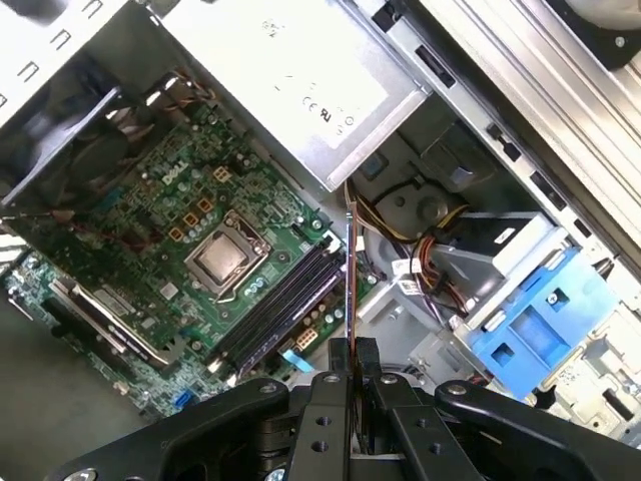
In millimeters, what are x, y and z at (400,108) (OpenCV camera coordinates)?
(44, -75, 218)

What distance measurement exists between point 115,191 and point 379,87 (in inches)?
10.09

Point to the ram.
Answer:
(348,272)

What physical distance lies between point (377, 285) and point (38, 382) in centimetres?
29.3

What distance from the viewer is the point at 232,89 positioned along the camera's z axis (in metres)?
0.212

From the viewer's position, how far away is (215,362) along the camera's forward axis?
34.9cm

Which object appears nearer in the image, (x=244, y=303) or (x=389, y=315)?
(x=244, y=303)

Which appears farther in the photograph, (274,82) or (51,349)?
(51,349)

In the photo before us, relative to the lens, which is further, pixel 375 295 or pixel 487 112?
pixel 375 295

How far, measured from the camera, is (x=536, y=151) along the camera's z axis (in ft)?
0.692

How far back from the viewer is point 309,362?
383mm

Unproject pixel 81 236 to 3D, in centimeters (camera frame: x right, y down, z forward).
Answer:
(-21.4, -0.7, 35.1)

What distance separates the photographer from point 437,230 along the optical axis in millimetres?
309

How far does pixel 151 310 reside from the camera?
0.332 metres

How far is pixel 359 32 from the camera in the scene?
0.214 m

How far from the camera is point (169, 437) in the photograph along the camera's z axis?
87mm

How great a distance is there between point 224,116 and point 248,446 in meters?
0.312

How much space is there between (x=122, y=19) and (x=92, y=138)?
0.068 m
